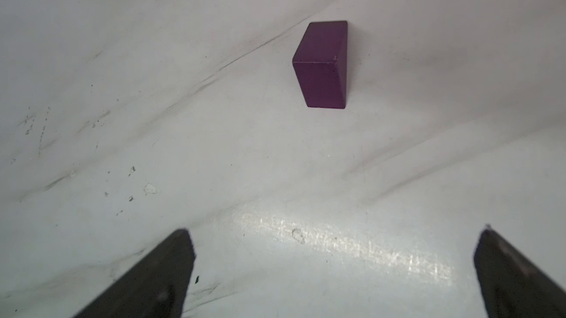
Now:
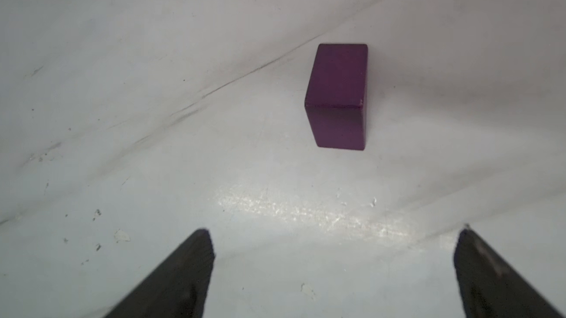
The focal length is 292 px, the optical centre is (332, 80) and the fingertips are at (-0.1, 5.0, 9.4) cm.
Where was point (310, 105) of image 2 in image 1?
[297, 62]
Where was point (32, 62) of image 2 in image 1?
[94, 48]
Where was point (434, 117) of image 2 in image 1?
[402, 78]
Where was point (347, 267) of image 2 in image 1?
[331, 213]
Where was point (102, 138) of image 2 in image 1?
[141, 106]
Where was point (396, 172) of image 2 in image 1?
[372, 127]
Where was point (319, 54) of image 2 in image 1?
[309, 29]
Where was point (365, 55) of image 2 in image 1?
[346, 29]
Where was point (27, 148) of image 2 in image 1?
[84, 117]
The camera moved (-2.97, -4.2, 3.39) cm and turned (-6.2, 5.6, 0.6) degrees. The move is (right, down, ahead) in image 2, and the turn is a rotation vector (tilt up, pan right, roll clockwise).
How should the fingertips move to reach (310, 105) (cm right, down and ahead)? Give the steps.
Match in image 1: (297, 62)
Lens distortion: small
Without the rotation = (297, 62) rotated by (6.2, -5.6, -0.6) degrees = (267, 30)
Disparity in y = 30 − 105 = -75 px
Pixels from centre = 30 − 80 = -50 px
Depth = (focal length × move down − pixels from centre × move ahead) / disparity = (292 × (-4.2) − (-50) × 3.39) / (-75) = (-1226.4 − (-169.5)) / (-75) = -1056.9 / (-75) = 14.1 cm
Right of the camera = (x − centre x) × depth / focal length = (310 − 332) × 14.1 / 292 = -1.1 cm
Down from the camera = (y − centre y) × depth / focal length = (105 − 80) × 14.1 / 292 = 1.2 cm
Offset = (right, down, depth) − fingertips = (-1.1, 1.2, 14.1) − (-0.1, 5.0, 9.4) = (-1.0, -3.8, 4.7) cm
Between the fingers? no
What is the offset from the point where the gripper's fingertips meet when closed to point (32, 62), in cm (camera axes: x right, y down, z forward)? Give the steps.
Match in image 1: (94, 48)
Lens distortion: small
Without the rotation = (94, 48) rotated by (6.2, -5.6, -0.6) degrees = (36, 14)
Disparity in y = 14 − 62 = -48 px
Pixels from centre = 14 − 80 = -66 px
Depth = (focal length × move down − pixels from centre × move ahead) / disparity = (292 × (-4.2) − (-66) × 3.39) / (-48) = (-1226.4 − (-223.74)) / (-48) = -1002.66 / (-48) = 20.9 cm
Right of the camera = (x − centre x) × depth / focal length = (32 − 332) × 20.9 / 292 = -21.5 cm
Down from the camera = (y − centre y) × depth / focal length = (62 − 80) × 20.9 / 292 = -1.3 cm
Offset = (right, down, depth) − fingertips = (-21.5, -1.3, 20.9) − (-0.1, 5.0, 9.4) = (-21.4, -6.3, 11.5) cm
Between the fingers? no
